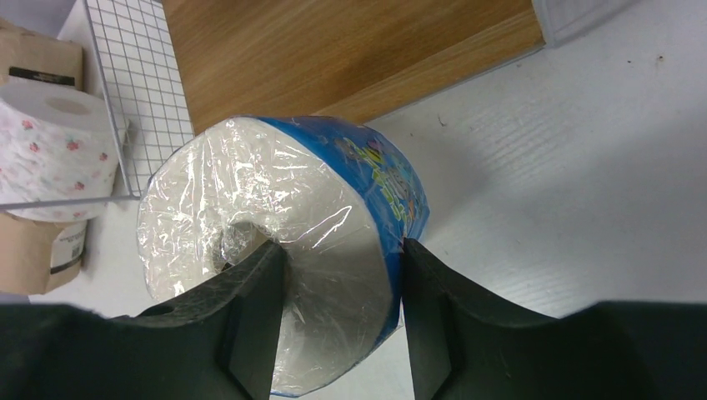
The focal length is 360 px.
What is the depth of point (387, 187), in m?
0.137
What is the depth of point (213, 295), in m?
0.084
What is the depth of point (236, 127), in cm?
12.5
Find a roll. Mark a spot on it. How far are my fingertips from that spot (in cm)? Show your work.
Where the fingertips would meet: pixel (343, 244), depth ~ 14.9 cm
Roll: pixel (303, 181), depth ~ 11.9 cm
Ahead = object depth - fingertip depth = 11.9 - 14.9 = -3.0 cm
Right of the fingertips ~ -1.3 cm
Down from the fingertips ~ -2.4 cm
Straight-line distance = sqrt(ahead**2 + right**2 + down**2) = sqrt((-3.0)**2 + (-1.3)**2 + (-2.4)**2) = 4.1 cm
